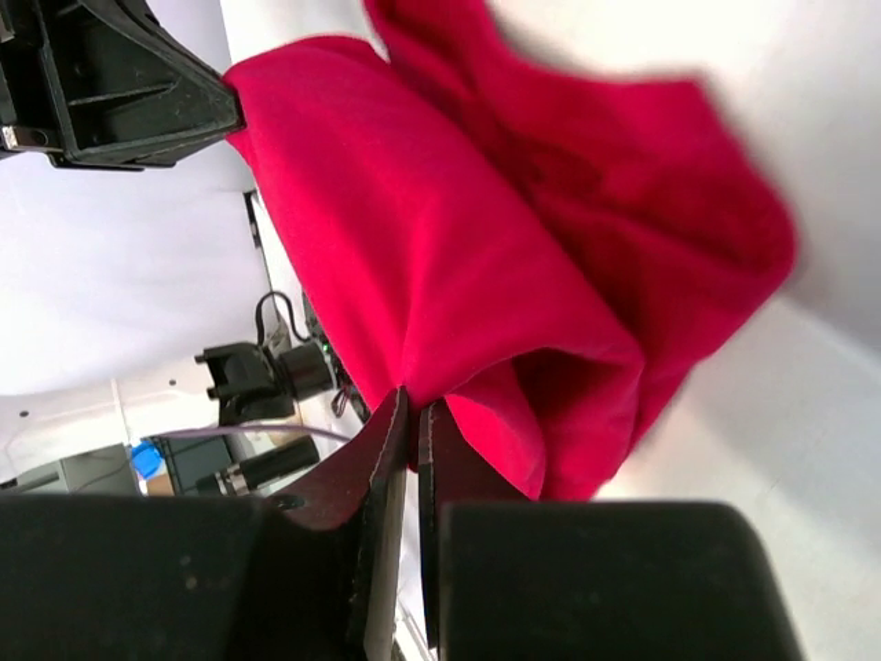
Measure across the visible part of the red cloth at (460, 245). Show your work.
Physical size ≈ 13.4 cm
Opposite edges: (331, 341), (688, 78)
Apparent size = sqrt((688 - 331)^2 + (341 - 78)^2) = 443 px
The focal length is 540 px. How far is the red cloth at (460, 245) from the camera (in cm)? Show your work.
Depth = focal length * physical size / apparent size = 540 * 13.4 / 443 = 16.3 cm
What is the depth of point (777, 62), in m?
0.127
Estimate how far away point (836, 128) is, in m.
0.121
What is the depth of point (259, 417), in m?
0.583
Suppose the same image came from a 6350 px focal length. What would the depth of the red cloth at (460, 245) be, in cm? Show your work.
Depth = focal length * physical size / apparent size = 6350 * 13.4 / 443 = 192.1 cm
